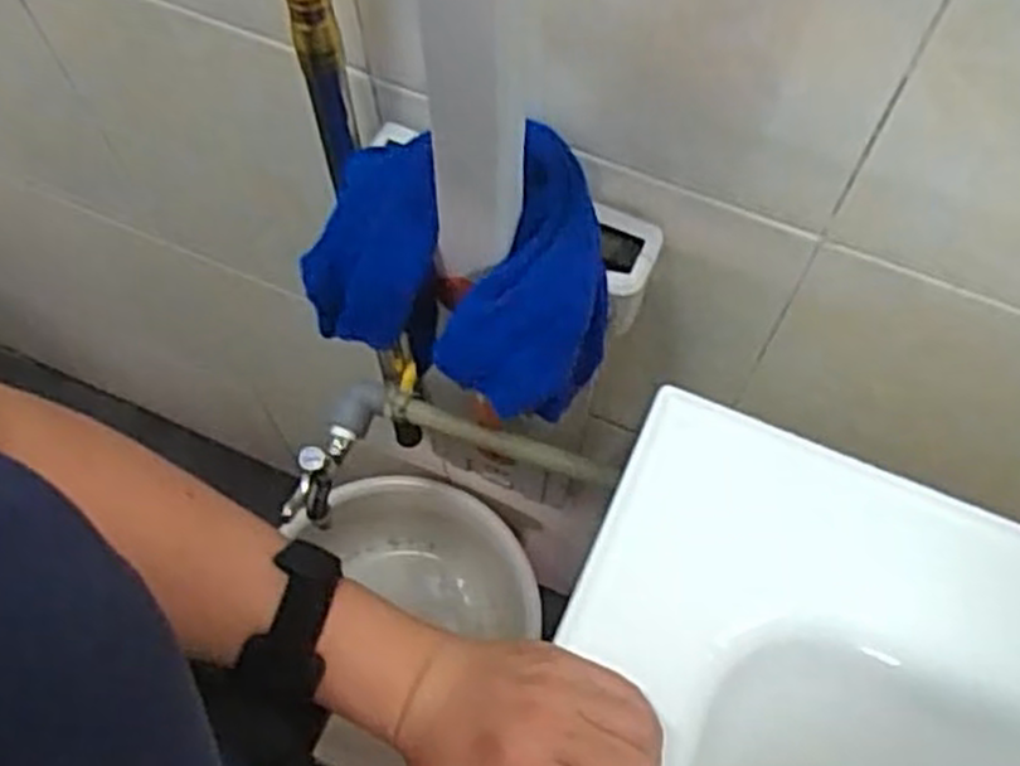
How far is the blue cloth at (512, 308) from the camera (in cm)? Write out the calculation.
Opposite edges: (300, 275), (606, 275)
Physical size ≈ 16.3 cm
Apparent size = 606 - 300 = 306 px
Focal length ≈ 990 px
Distance = focal length · physical size / apparent size = 990 · 16.3 / 306 = 52.7 cm
